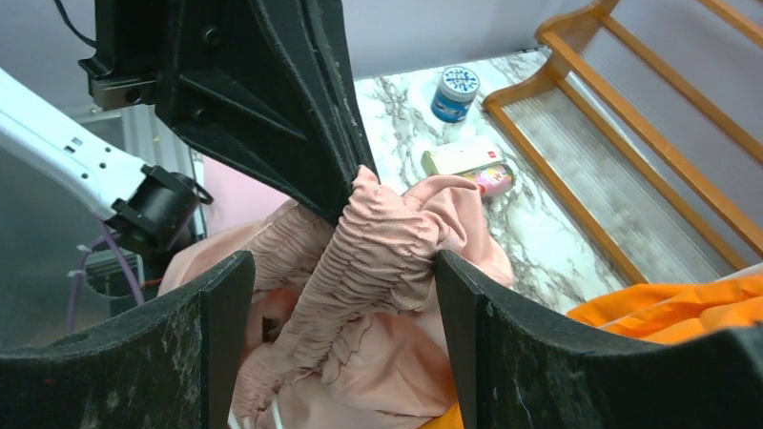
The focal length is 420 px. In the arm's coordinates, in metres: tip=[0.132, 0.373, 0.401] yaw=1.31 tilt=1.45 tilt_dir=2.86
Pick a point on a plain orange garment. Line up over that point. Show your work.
Plain orange garment: at (663, 314)
Going straight down, the gripper lands at: (346, 258)
Error right in the image: about 0.217 m
Error up in the image: about 0.020 m (measured parallel to the ground, though from here the point appears below the landing spot)
Image right, in the arm's axes = (cos(yaw), sin(yaw)) = (cos(1.31), sin(1.31)) = (0.258, 0.966)
Image up, in the arm's axes = (-sin(yaw), cos(yaw)) = (-0.966, 0.258)
Move = error right * image right + error up * image up = 0.217 * (0.258, 0.966) + 0.020 * (-0.966, 0.258) = (0.037, 0.215) m
Goal = tip + move = (0.132, 0.373) + (0.037, 0.215) = (0.169, 0.588) m
Length of the move = sqrt(0.037^2 + 0.215^2) = 0.218 m
Lined up before moving (within 0.02 m)? 0.218 >= 0.02, so no
